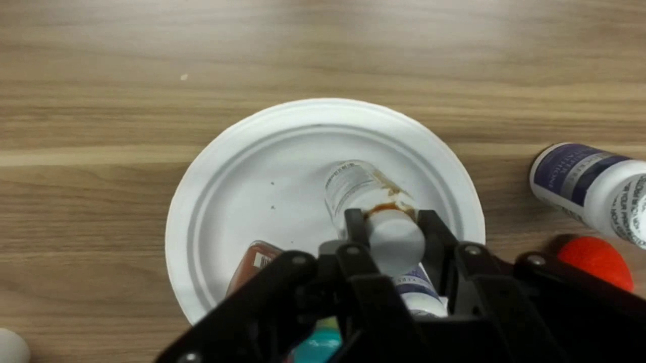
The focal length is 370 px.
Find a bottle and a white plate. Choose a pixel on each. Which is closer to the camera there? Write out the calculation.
Bottle: at (586, 180), depth ~ 21.4 cm
White plate: at (248, 198), depth ~ 25.8 cm
Comparison: 21.4 < 25.8
Closer: bottle
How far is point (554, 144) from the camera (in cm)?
26.0
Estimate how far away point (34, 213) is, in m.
0.255
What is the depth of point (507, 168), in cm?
26.4
